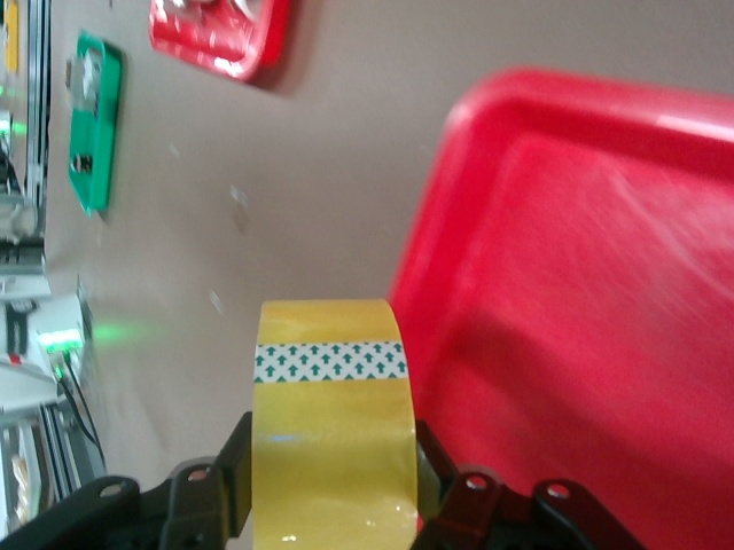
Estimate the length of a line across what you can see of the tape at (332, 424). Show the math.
Real span: about 4.8 cm
Opposite edges: (252, 425), (414, 425)
Span in the image = 414 - 252 = 162 px
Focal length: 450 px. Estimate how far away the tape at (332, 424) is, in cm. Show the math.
Distance from the camera = focal length * real span / span in the image = 450 * 4.8 / 162 = 13.3 cm
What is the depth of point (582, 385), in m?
0.213
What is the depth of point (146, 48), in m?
0.690
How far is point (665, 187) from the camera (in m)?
0.186
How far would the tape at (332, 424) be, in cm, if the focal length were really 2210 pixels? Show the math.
Distance from the camera = focal length * real span / span in the image = 2210 * 4.8 / 162 = 65.5 cm
